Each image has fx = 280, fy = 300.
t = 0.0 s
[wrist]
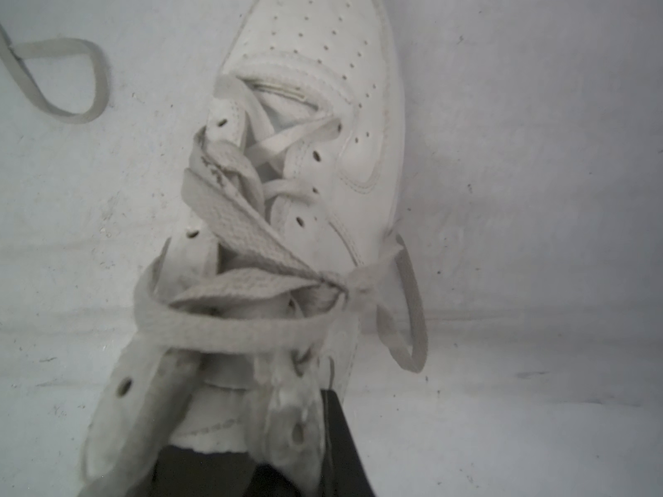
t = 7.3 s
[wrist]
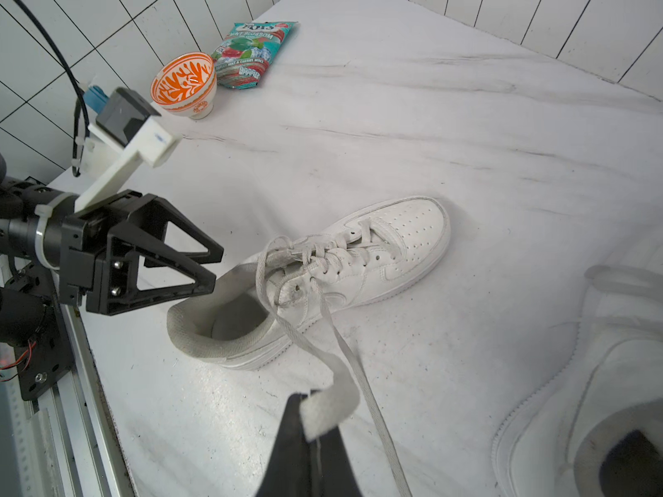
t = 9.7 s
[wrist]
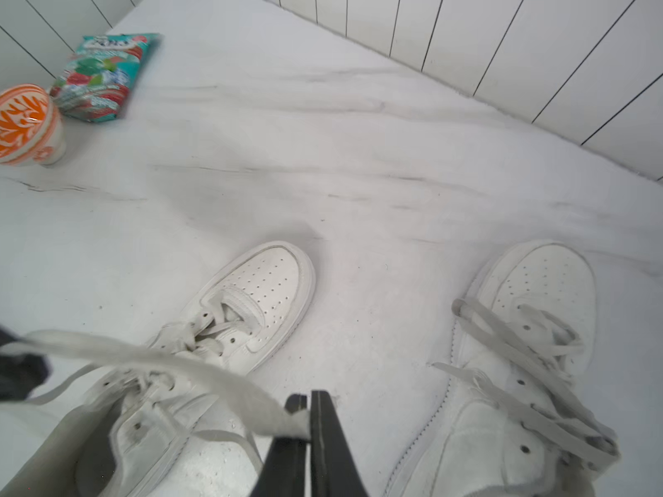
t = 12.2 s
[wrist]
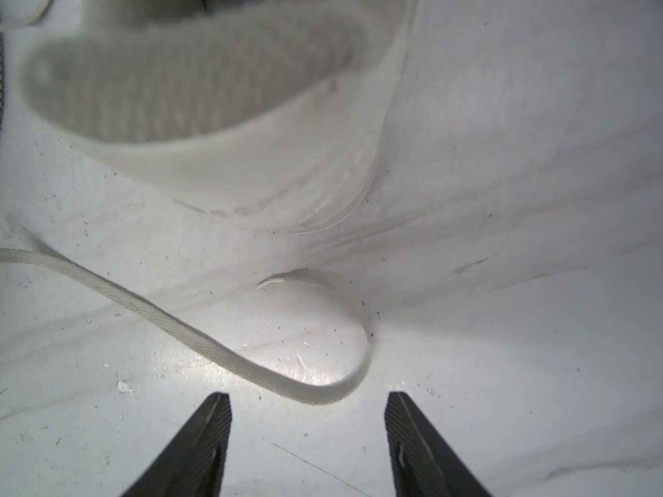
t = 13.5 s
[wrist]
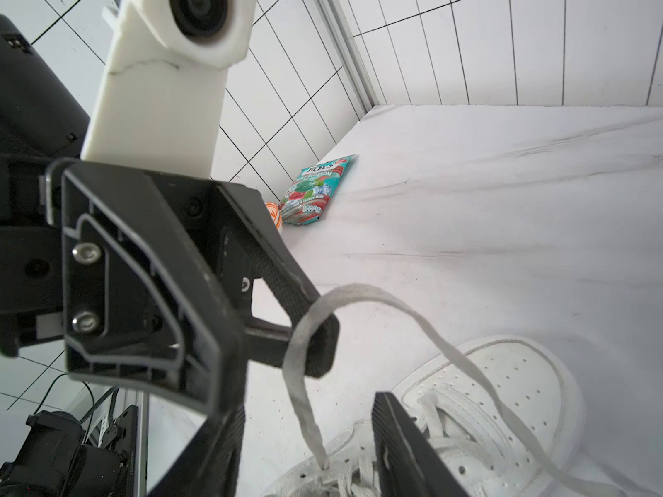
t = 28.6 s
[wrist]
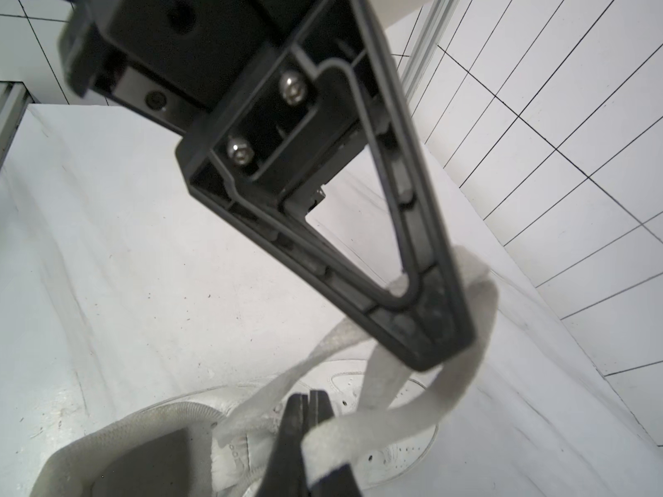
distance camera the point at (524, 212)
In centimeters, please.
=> approximately 48.2 centimetres
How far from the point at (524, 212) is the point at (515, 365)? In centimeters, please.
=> approximately 23.9 centimetres
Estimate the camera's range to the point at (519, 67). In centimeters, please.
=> approximately 46.9 centimetres
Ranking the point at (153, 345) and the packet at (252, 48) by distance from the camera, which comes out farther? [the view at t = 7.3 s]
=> the packet at (252, 48)
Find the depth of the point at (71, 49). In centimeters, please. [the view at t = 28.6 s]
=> approximately 5.5 centimetres
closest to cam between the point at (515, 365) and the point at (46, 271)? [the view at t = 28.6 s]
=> the point at (46, 271)
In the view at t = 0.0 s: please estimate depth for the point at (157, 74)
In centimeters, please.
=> approximately 16.9 centimetres
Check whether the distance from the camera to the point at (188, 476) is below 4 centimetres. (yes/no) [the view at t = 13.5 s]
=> no
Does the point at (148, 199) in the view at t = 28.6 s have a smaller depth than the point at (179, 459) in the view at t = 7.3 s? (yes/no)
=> no
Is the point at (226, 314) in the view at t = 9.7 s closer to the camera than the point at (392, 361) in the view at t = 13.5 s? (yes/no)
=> yes
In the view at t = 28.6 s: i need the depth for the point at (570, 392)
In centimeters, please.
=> approximately 36.8 centimetres
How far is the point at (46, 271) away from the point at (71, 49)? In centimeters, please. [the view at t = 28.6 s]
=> approximately 33.1 centimetres
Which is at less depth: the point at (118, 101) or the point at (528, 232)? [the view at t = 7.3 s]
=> the point at (118, 101)
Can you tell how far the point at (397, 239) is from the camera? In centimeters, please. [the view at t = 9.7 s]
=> approximately 31.3 centimetres
